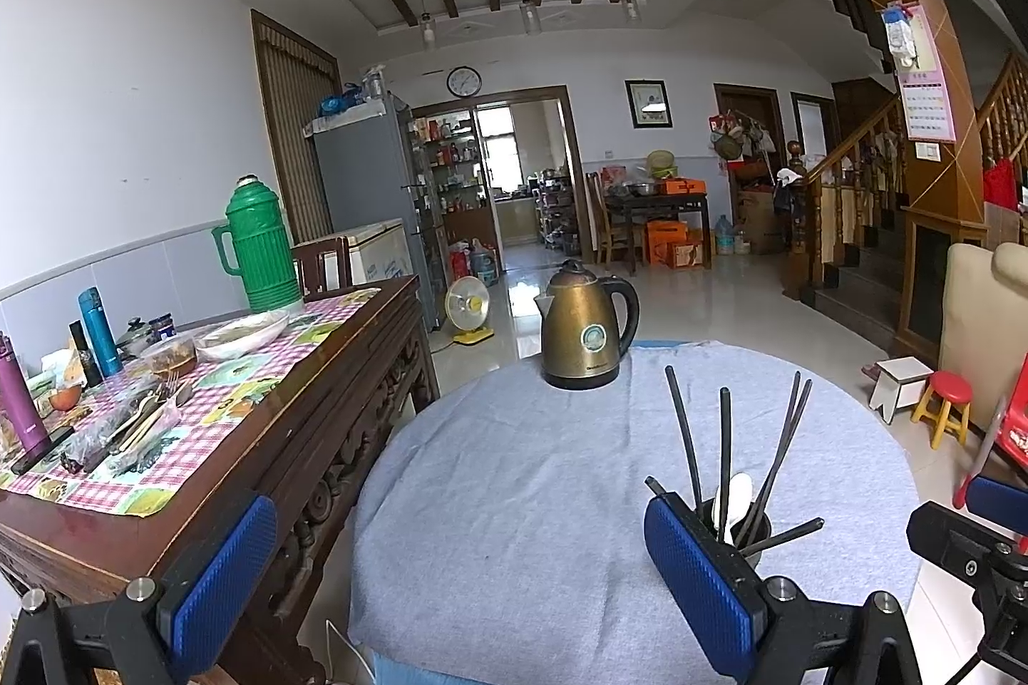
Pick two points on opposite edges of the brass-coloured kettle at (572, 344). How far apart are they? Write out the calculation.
Real span ≈ 22.3 cm
Opposite edges: (556, 386), (599, 278)
Apparent span = sqrt((599 - 556)^2 + (386 - 278)^2) = 116 px
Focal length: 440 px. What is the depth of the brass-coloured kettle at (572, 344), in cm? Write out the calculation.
Distance = focal length * real span / apparent span = 440 * 22.3 / 116 = 84.6 cm
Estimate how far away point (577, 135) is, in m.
4.194
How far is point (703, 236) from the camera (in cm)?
378.3
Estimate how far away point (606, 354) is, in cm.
79.6
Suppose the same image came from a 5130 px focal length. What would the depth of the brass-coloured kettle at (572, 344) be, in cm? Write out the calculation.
Distance = focal length * real span / apparent span = 5130 * 22.3 / 116 = 986.2 cm
